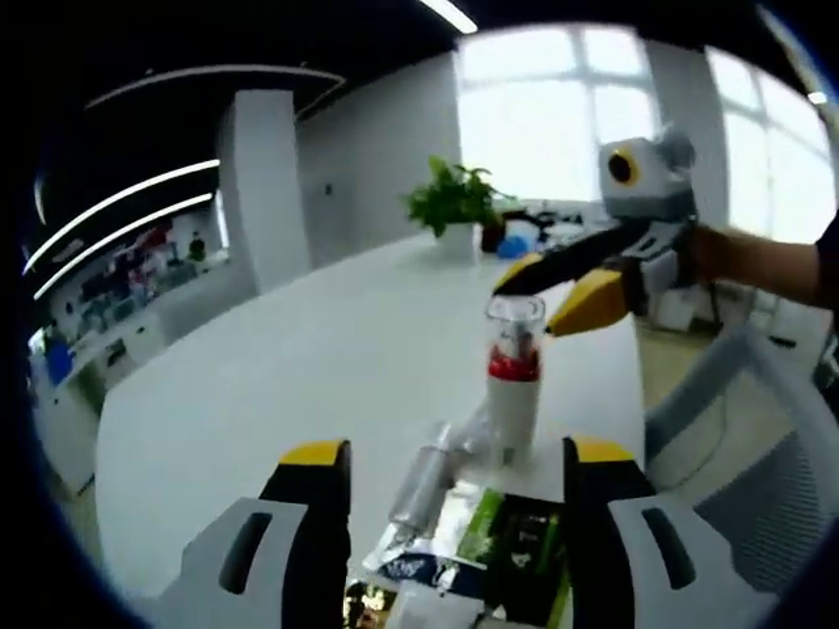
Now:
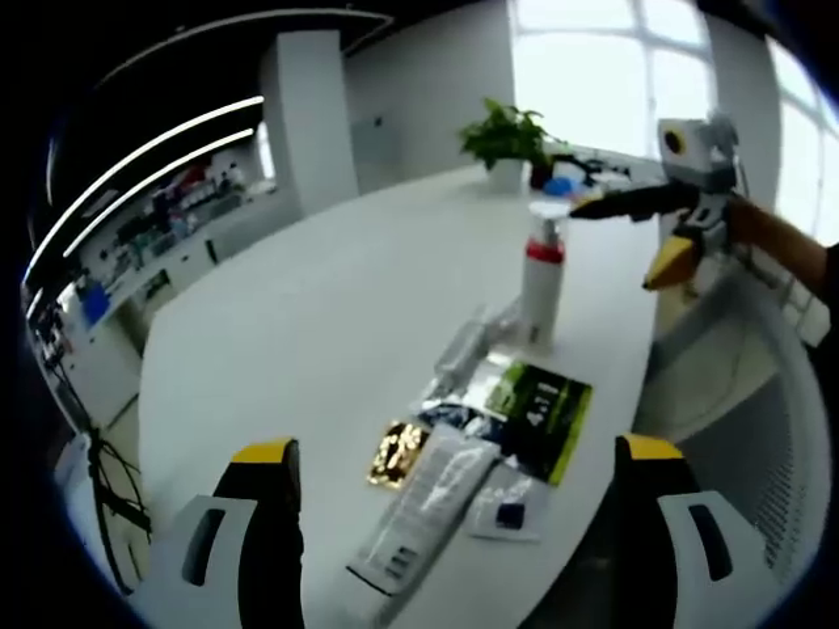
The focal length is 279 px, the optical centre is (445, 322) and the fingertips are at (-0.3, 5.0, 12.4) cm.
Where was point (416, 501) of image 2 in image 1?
out of view
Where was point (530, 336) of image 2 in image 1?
[503, 458]
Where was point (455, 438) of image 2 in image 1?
[427, 596]
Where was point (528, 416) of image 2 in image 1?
[513, 557]
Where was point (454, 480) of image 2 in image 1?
out of view
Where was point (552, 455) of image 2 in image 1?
[547, 598]
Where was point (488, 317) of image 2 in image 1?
[448, 440]
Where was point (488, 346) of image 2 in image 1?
[453, 474]
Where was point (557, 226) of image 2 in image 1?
[526, 329]
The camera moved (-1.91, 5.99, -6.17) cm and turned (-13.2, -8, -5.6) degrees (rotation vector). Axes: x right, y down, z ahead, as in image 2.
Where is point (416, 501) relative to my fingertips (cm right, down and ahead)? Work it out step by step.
Match in image 1: out of view, so can't triangulate
Depth ≈ 17.5 cm
Right of the camera ≈ -2.1 cm
Down from the camera ≈ 13.2 cm
From the fingertips = (right, down, depth) − fingertips = (-2.1, 13.2, 17.5) − (-0.3, 5.0, 12.4) = (-1.8, 8.2, 5.1) cm
If I closed now, would that point be between the fingertips? no
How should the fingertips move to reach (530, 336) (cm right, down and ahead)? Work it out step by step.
Match in image 1: (503, 458)
Lens distortion: too large to triangulate
Depth ≈ 29.9 cm
Right of the camera ≈ 9.4 cm
Down from the camera ≈ 1.5 cm
From the fingertips = (right, down, depth) − fingertips = (9.4, 1.5, 29.9) − (-0.3, 5.0, 12.4) = (9.7, -3.5, 17.5) cm
If I closed now, would that point be between the fingertips? no
